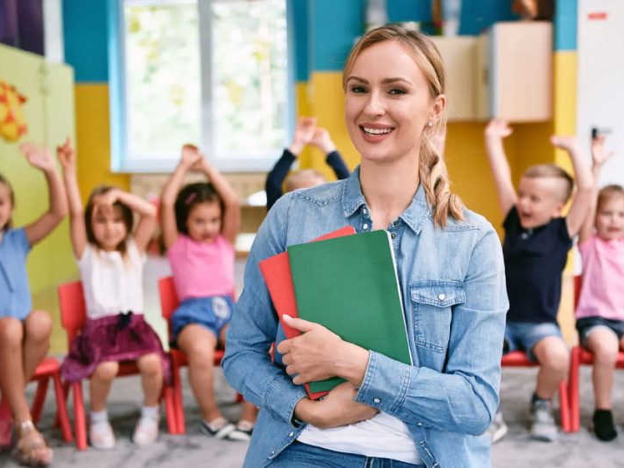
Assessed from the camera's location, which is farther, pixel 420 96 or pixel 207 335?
pixel 207 335

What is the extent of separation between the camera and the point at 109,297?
2.91 metres

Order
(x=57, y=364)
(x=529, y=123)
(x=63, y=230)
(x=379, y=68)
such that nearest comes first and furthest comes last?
(x=379, y=68), (x=57, y=364), (x=529, y=123), (x=63, y=230)

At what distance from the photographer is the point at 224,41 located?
23.7 ft

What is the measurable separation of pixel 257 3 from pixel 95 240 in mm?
4641

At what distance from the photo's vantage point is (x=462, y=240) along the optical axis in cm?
118

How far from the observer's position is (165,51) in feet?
23.6

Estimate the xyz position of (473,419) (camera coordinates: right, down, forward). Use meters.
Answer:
(0.23, 0.26, 1.14)

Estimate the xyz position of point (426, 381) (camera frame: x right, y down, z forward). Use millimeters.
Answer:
(160, 205, 1120)

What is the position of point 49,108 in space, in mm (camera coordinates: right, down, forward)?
(-1779, -852, 5563)

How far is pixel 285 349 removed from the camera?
1.14m

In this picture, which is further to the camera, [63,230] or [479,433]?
[63,230]

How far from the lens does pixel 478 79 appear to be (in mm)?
4436

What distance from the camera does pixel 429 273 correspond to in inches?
46.1

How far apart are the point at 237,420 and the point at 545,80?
240cm

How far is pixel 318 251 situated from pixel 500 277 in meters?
0.29

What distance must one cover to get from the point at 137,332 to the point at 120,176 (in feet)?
13.7

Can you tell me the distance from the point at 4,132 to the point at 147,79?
245 centimetres

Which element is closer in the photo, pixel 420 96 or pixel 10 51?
pixel 420 96

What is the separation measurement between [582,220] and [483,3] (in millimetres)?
2475

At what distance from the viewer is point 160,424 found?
9.88 ft

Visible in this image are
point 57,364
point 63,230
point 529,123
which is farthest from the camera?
point 63,230

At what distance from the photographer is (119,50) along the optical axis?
7031mm
